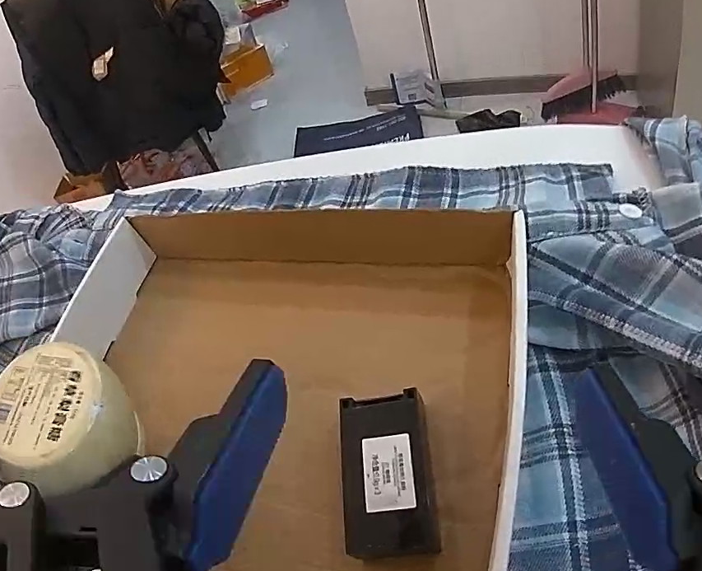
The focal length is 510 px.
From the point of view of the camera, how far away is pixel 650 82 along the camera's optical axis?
1184 mm

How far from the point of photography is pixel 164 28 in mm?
1223

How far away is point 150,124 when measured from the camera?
1.373 m

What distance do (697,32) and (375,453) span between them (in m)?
1.174

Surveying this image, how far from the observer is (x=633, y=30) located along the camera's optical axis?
1250 mm

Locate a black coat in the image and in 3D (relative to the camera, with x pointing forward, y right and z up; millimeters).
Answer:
[116,57], at (1216, -687, 613)

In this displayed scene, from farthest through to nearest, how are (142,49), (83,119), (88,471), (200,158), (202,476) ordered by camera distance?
1. (200,158)
2. (83,119)
3. (142,49)
4. (88,471)
5. (202,476)

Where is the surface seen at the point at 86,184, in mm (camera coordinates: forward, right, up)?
(1708, -1019, 352)

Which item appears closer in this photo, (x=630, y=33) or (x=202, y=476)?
(x=202, y=476)

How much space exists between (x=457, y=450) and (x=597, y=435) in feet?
0.383

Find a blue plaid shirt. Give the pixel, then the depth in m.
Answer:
(692, 279), 0.183 m

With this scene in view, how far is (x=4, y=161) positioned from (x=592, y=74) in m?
2.077

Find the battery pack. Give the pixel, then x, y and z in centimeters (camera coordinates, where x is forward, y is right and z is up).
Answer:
(389, 482), at (18.5, 1.3, -7.6)

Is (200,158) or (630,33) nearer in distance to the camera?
(630,33)

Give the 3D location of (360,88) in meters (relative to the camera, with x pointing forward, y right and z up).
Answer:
(1.893, 0.022, 0.772)

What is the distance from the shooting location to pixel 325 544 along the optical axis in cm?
19.3

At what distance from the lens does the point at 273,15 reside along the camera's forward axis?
278.9cm

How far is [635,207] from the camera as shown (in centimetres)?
23.2

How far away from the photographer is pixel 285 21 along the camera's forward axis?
2656 millimetres

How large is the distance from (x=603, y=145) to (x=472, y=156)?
90mm

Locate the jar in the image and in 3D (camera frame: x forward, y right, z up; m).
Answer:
[54,428], at (0.177, -0.123, -0.060)

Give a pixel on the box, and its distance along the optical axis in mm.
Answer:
(338, 313), 262 mm
